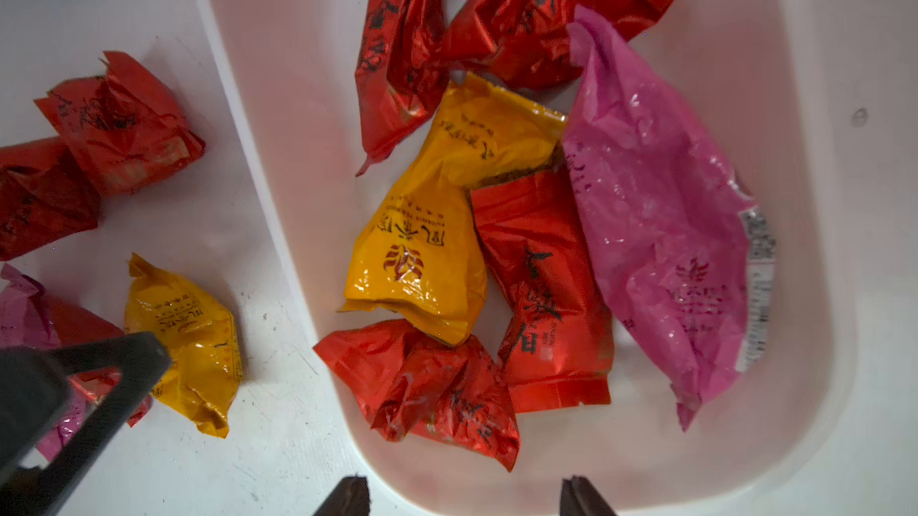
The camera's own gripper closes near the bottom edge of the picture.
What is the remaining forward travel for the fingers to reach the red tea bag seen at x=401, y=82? 0.098 meters
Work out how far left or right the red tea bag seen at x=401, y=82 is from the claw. 0.031 meters left
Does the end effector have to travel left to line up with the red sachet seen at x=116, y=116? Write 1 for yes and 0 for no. 1
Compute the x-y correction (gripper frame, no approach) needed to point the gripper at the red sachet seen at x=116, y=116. 0.200 meters left, 0.090 meters up
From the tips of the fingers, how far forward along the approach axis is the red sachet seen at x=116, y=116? 0.148 meters
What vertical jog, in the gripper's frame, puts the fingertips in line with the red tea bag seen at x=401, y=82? 0.101 meters up
